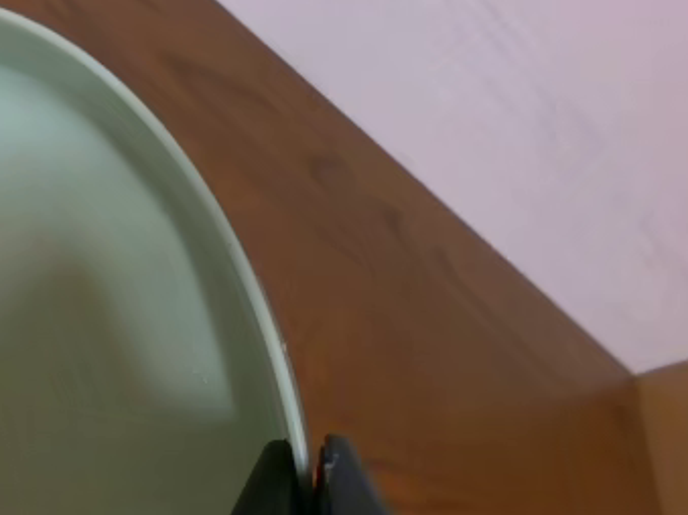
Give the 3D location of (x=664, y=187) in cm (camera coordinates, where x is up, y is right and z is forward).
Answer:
(6.7, 30.3, 64.9)

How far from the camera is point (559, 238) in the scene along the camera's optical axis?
709 mm

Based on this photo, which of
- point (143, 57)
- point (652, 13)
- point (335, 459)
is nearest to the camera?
point (335, 459)

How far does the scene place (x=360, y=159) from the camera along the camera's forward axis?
1.968 ft

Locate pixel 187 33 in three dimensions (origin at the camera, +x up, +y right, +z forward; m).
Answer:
(0.172, -0.120, 0.493)

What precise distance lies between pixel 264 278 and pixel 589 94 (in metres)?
0.335

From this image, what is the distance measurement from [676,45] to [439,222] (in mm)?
249

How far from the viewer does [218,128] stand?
47.0 cm

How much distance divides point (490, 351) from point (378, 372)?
175 millimetres

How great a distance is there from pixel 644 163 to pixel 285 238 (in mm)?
363

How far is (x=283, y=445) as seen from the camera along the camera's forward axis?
3.51 inches

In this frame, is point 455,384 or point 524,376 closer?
point 455,384

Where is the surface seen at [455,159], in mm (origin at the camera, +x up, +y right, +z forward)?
(94, 105, 636)

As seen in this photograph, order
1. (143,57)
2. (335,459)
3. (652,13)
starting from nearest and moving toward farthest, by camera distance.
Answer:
(335,459), (143,57), (652,13)

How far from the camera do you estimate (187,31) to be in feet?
1.621

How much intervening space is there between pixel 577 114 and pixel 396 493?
0.362m

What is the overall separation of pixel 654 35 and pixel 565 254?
0.843 ft

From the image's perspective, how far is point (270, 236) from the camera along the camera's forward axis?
462 mm

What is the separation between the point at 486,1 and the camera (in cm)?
51.9

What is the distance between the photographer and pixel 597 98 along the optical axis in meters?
0.581

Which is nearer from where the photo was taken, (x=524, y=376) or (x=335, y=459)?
(x=335, y=459)

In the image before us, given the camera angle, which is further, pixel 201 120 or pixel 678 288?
pixel 678 288

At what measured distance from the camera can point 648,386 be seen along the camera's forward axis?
855 millimetres
